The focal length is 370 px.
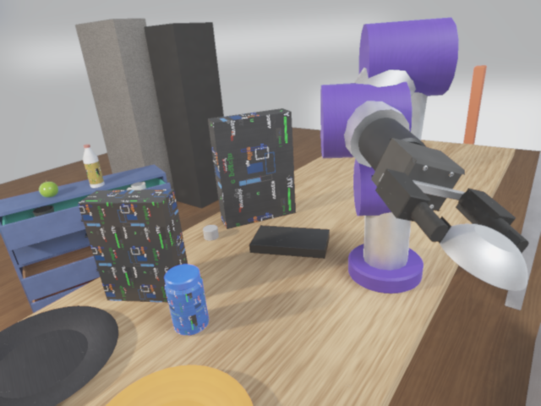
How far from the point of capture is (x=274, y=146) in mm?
952

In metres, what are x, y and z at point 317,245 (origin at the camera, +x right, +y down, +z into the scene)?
(0.105, 0.095, 0.837)

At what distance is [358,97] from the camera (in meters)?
0.517

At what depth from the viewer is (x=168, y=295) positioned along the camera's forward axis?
61.0 centimetres

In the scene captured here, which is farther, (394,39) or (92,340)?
(92,340)

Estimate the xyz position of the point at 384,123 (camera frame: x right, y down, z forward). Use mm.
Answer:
(144, -101, 475)

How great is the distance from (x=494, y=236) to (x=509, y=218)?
6.6 cm

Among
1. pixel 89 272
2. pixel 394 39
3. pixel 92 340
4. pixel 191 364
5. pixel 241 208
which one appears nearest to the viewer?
pixel 394 39

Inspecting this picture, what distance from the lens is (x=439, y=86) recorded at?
1.781 feet

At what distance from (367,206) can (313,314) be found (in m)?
0.213

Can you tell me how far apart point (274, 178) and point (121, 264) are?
443 millimetres

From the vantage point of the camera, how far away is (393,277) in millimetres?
694

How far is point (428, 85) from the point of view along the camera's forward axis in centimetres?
54.2

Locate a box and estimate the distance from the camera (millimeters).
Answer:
[254, 166], 951 millimeters

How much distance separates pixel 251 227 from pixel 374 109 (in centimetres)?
56.6

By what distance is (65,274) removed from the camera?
5.801 feet

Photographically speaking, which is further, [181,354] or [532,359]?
[532,359]

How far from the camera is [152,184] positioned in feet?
6.815

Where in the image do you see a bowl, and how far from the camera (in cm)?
(486,255), 29.7 cm

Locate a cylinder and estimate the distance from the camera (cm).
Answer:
[210, 233], 92.9 cm
